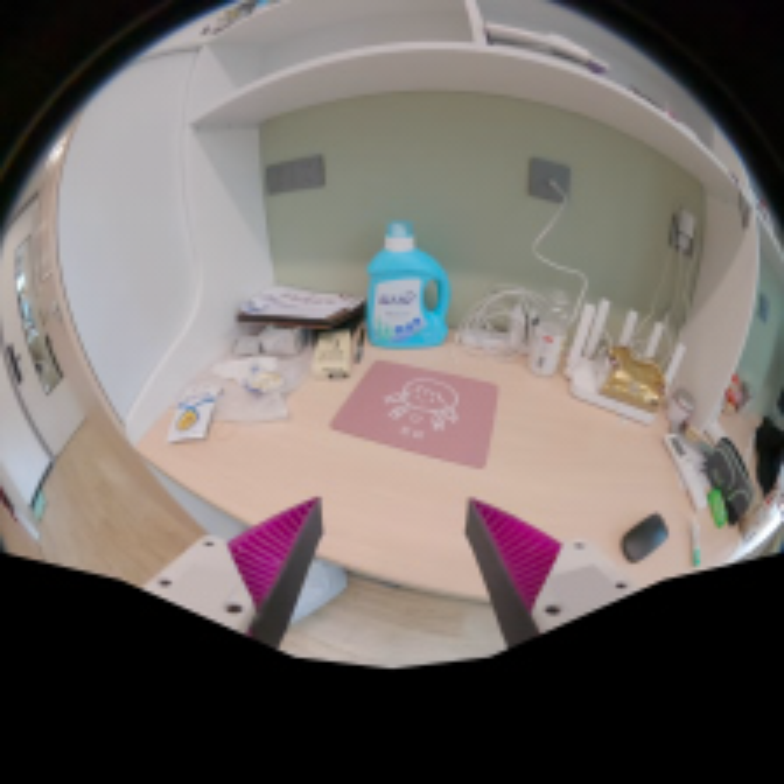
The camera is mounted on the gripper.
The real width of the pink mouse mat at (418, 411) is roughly 26.4 cm.
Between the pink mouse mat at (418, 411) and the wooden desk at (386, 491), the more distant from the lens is the pink mouse mat.
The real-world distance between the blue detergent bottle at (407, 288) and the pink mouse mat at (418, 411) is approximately 25.1 cm.
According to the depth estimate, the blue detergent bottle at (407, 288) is 59.8 cm from the camera.
